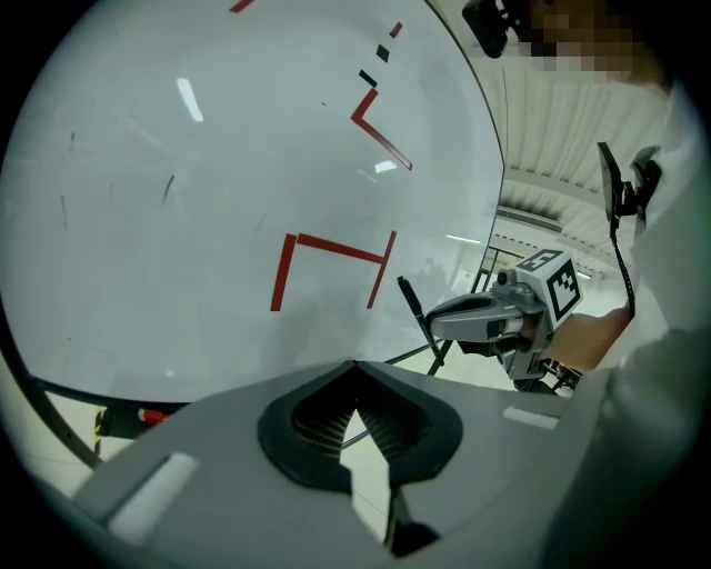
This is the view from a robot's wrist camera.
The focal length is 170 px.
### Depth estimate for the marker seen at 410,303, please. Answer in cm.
18.4 centimetres

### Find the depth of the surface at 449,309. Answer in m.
0.205 metres

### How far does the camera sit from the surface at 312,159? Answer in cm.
13.4 centimetres

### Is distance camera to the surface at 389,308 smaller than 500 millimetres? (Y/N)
Y

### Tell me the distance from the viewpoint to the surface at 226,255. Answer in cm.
12.0 centimetres

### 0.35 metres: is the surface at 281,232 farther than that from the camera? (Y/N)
N

